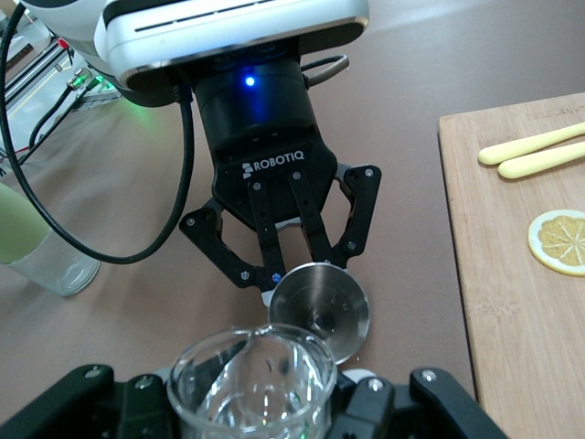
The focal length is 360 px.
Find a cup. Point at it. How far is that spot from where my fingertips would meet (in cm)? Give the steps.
Where the fingertips would meet: pixel (271, 350), depth ≈ 16.4 cm
Cup: pixel (257, 383), depth ≈ 12.3 cm
Forward = object depth − fingertip depth = 12.3 − 16.4 = -4.1 cm
Right of the fingertips ≈ -0.2 cm
Down from the fingertips ≈ -0.3 cm
Total distance = √(forward² + right² + down²) = √((-4.1)² + (-0.2)² + (-0.3)²) = 4.1 cm
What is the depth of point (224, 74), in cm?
19.8
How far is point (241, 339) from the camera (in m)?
0.134
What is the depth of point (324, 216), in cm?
39.8
